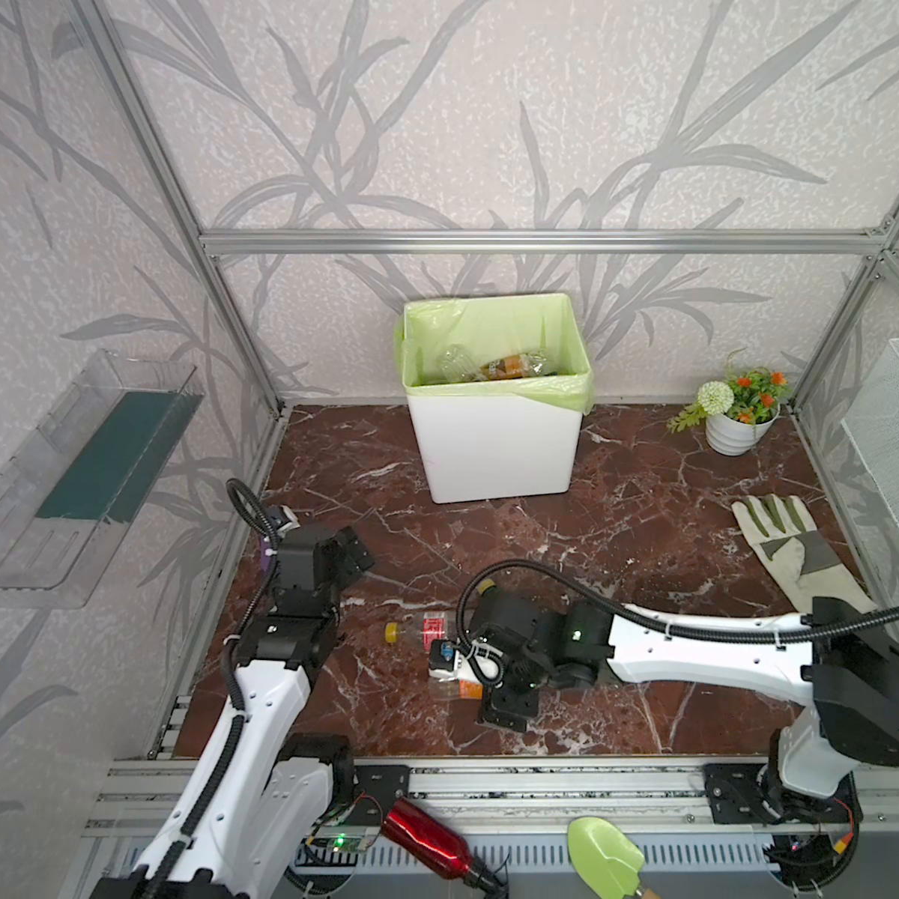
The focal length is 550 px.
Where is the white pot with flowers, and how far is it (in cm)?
(733, 411), 104.7 cm
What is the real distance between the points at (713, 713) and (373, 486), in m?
0.71
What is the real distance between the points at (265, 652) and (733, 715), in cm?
66.5
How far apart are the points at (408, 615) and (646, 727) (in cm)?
40.9
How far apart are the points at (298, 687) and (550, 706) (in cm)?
42.4
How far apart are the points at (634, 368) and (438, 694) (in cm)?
78.0
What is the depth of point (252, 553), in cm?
100.0
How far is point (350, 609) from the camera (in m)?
0.93
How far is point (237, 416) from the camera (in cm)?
115.2
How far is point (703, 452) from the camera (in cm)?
115.5
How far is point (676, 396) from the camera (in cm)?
128.6
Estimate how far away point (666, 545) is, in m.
1.01
